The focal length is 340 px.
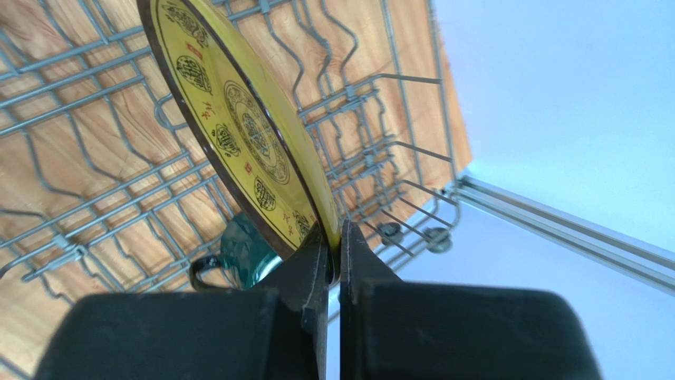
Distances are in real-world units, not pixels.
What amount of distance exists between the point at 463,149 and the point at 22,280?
1.652ft

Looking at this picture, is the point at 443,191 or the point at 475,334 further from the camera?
the point at 443,191

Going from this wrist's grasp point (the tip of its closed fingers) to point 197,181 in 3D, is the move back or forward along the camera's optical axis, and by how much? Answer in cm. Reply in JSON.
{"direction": "forward", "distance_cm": 16.6}

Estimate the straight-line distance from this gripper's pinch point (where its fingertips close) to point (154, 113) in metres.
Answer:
0.21

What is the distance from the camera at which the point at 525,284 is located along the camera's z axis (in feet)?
1.34

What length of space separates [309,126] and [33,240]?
0.25 m

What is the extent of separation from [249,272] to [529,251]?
36.2cm

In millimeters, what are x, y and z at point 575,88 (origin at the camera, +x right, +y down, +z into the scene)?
(227, -94, 316)

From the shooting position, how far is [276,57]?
1.027 ft

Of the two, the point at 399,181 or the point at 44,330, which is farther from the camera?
the point at 399,181

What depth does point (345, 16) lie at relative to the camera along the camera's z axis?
0.33 metres

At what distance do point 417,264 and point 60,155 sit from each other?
1.391ft

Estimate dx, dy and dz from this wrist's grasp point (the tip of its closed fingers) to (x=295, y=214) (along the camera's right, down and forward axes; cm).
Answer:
(-2.0, -0.3, 3.9)

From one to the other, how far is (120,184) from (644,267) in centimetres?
52.3

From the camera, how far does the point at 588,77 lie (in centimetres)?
29.9

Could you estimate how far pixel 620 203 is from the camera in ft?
1.17

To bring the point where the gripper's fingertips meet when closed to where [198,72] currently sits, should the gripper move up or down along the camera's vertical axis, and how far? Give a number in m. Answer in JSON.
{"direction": "up", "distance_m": 0.074}

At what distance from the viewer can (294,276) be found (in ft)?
0.28

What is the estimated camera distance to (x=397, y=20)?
363mm

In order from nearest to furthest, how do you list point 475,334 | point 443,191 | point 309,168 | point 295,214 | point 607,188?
point 475,334
point 309,168
point 295,214
point 607,188
point 443,191

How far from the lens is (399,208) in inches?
17.88

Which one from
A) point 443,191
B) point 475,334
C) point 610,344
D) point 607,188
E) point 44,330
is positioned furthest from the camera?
point 443,191

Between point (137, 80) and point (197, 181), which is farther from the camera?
point (197, 181)

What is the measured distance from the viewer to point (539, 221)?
0.43 meters

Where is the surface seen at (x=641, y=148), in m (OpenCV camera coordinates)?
(0.279, -0.037, 0.304)

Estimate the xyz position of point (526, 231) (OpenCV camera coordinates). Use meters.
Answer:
(0.264, 0.059, 0.462)

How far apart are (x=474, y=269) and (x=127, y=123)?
1.405 feet
